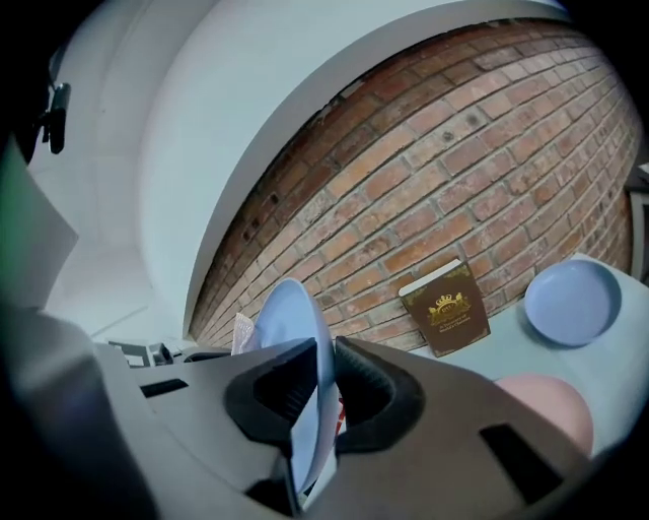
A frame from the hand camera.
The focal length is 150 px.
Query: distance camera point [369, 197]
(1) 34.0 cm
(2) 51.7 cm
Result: 1
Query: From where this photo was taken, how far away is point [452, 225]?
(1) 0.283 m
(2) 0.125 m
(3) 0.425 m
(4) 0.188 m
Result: 1
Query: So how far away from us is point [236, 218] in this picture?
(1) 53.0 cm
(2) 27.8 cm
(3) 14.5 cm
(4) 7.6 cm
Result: 1
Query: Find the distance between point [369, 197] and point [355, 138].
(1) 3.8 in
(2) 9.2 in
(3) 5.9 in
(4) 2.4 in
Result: 3
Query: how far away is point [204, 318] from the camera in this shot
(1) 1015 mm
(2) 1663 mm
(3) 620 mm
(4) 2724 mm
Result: 1
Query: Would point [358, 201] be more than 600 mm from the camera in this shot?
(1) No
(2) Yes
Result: 1
